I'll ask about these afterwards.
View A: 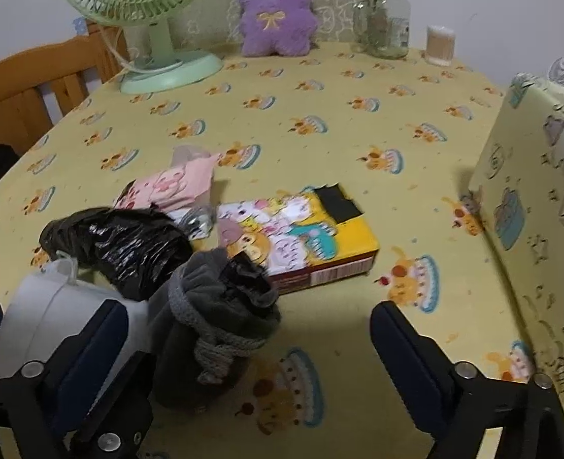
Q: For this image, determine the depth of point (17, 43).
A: 0.471 m.
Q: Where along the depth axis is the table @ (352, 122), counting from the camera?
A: Somewhere near 0.282 m.
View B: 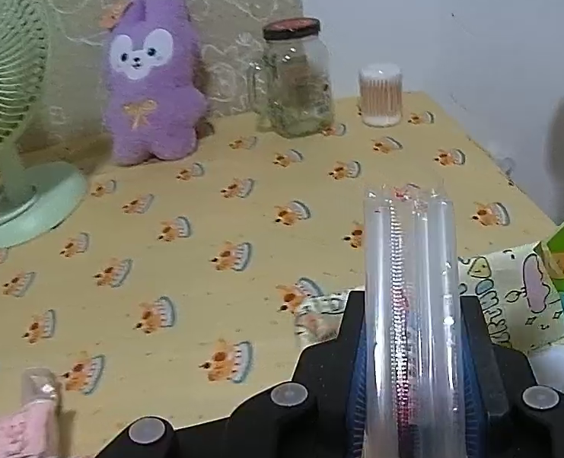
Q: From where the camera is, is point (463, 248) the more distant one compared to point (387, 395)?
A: Yes
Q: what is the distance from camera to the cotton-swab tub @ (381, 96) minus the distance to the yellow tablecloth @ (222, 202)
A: Roughly 0.074 m.
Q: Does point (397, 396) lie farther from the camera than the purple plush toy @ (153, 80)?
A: No
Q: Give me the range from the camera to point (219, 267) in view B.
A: It's about 0.400 m away.
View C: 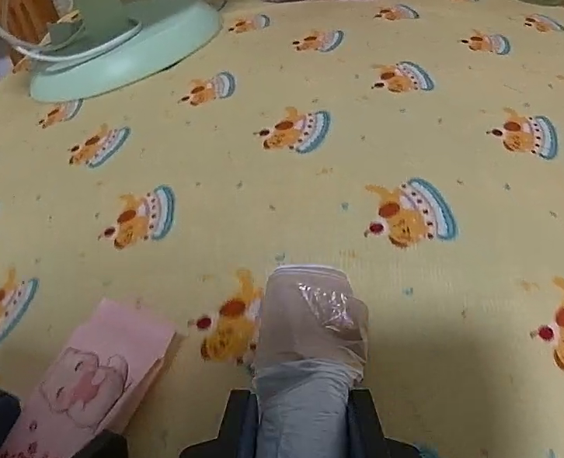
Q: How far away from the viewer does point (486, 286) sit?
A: I'd estimate 0.154 m.
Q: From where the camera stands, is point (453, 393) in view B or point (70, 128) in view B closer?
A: Pretty sure it's point (453, 393) in view B.
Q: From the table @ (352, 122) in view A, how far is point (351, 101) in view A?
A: It comes to 0.056 m.
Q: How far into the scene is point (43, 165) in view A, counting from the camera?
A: It's about 0.264 m away.
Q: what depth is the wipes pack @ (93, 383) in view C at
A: That's 0.141 m.
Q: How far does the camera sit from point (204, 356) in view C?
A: The camera is 0.153 m from point (204, 356) in view C.
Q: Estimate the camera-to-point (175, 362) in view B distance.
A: It's roughly 0.321 m from the lens.
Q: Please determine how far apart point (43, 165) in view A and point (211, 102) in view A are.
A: Best guess: 0.209 m.
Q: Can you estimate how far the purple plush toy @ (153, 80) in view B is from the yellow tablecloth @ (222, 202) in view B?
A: Estimated: 0.189 m.
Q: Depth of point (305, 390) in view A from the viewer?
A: Maybe 0.118 m.
